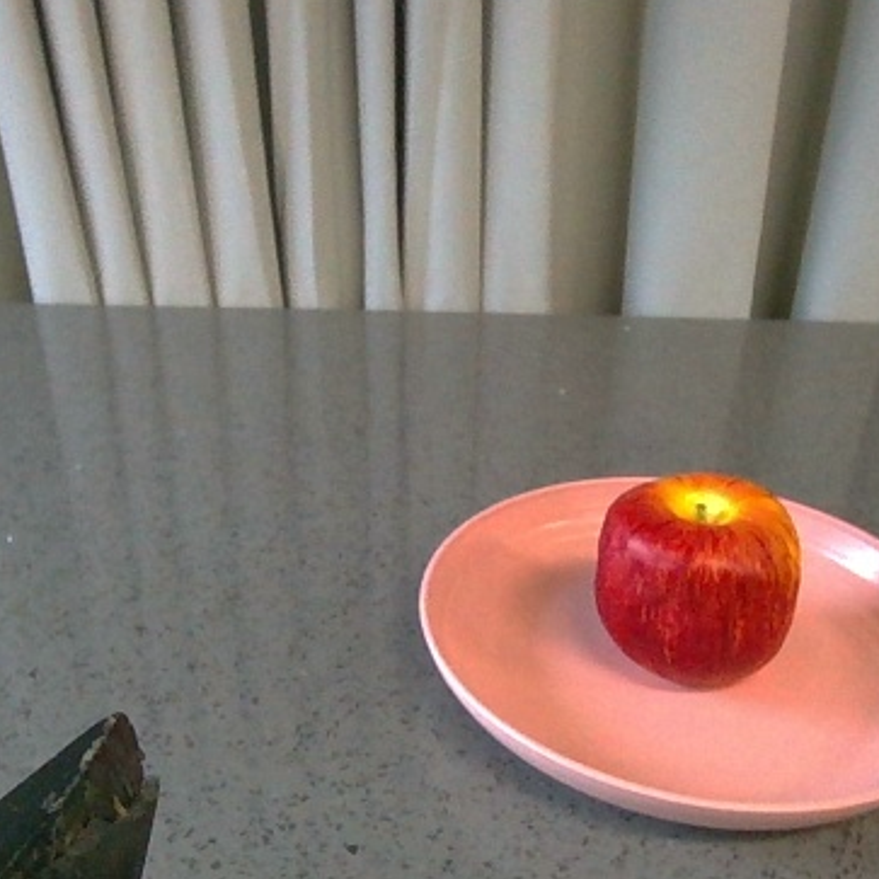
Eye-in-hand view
> Would lifting the apple straight up in the picture leave it on the left side of the image?
[A] yes
[B] no
B
> Suppose the apple gets bumped leftward in the photo. Does that move it toward the centre?
[A] yes
[B] no
A
